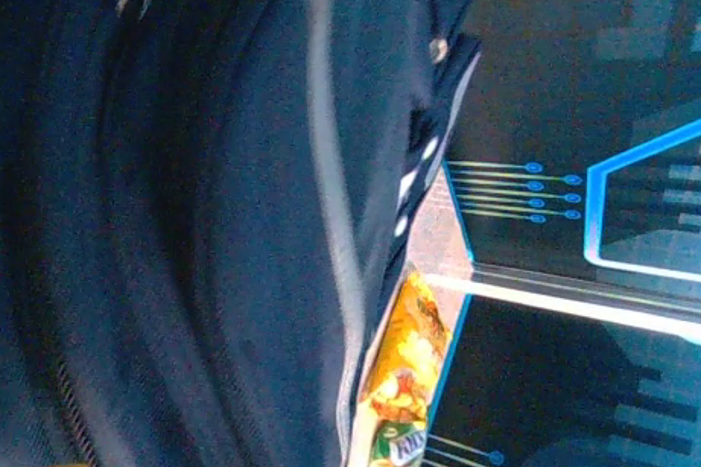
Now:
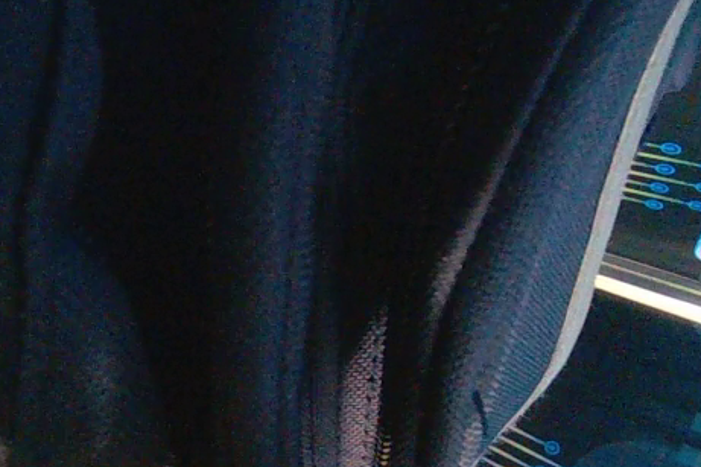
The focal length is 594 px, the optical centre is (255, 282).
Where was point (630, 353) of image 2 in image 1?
[551, 358]
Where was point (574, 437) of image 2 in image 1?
[514, 444]
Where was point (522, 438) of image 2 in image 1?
[468, 453]
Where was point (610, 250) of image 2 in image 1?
[517, 265]
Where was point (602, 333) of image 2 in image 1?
[524, 343]
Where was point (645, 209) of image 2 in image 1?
[532, 224]
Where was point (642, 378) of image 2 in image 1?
[565, 378]
